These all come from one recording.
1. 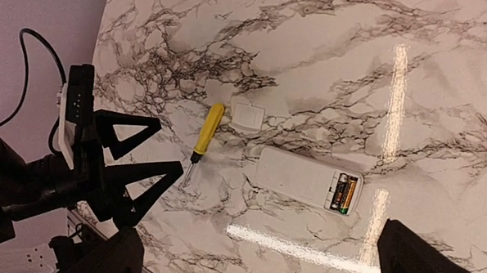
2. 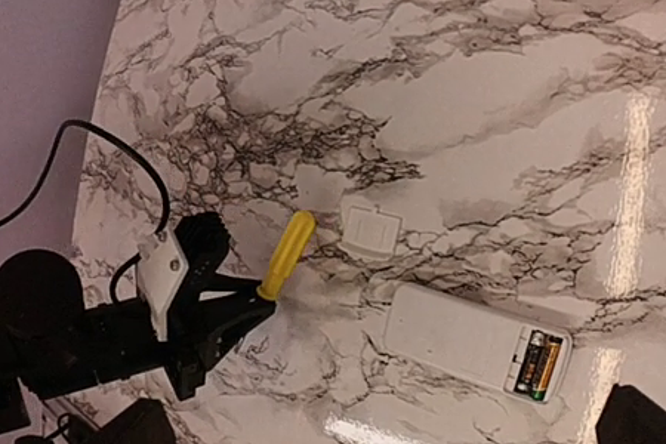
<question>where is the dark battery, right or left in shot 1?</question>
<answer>right</answer>
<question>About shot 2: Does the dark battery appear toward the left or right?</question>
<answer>right</answer>
